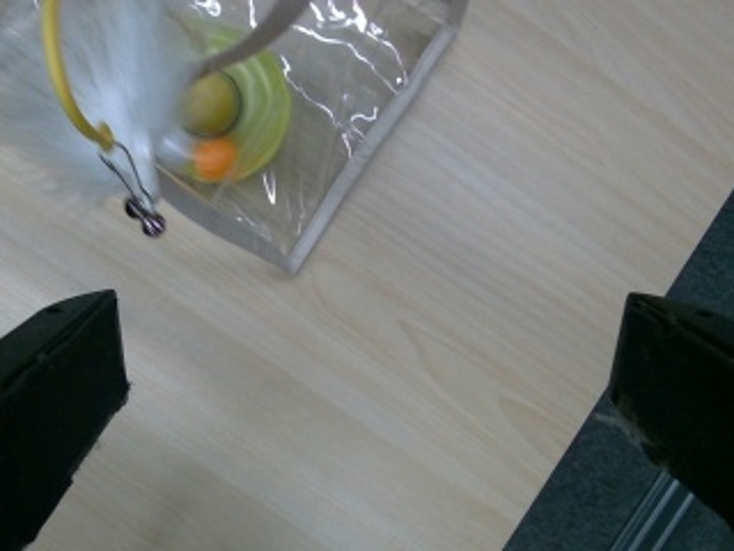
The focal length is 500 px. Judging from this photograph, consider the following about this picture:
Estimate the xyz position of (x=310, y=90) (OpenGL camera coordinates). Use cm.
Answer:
(-3.7, 12.1, -32.5)

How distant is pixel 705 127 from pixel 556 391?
21.1 cm

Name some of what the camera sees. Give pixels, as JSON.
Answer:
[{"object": "toy", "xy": [127, 70]}, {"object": "small metal clasp", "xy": [145, 216]}]

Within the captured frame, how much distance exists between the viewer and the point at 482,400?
13.52 inches

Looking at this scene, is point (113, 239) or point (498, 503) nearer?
point (113, 239)

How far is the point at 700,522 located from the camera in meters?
1.09

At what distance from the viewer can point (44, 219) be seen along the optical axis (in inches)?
11.93

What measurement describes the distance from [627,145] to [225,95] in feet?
0.89

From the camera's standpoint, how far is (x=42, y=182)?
0.30 m

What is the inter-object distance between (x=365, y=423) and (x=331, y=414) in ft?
0.08

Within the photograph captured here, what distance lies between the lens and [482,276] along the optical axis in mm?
344

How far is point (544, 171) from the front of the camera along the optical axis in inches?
13.79

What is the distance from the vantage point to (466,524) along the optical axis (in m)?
0.34

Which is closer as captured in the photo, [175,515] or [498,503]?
[175,515]

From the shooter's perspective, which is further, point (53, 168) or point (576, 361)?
point (576, 361)

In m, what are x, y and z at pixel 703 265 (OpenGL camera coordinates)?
(0.681, 0.021, -1.079)

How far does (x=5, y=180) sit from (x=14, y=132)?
3.2 centimetres

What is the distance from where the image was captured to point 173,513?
31.4 centimetres
